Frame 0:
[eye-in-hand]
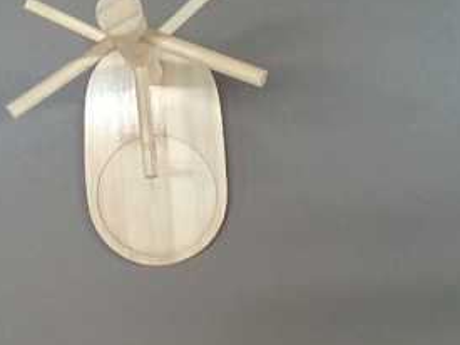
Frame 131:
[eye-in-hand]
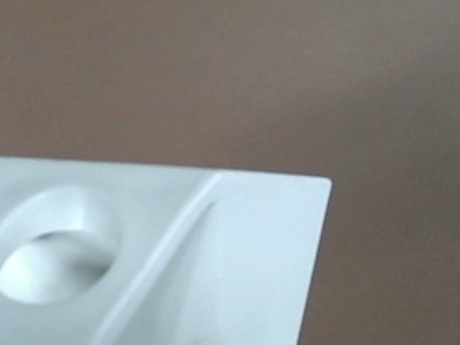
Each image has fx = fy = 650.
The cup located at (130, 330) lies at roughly 100mm from the camera.
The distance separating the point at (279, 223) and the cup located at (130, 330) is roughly 41mm.
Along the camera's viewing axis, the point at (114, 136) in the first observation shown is 627mm out.
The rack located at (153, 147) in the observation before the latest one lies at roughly 586mm from the camera.
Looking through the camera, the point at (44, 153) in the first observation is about 631mm away.
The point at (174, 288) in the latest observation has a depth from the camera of 114mm.
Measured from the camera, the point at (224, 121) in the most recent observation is 484mm away.
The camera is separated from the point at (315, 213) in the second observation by 134mm.
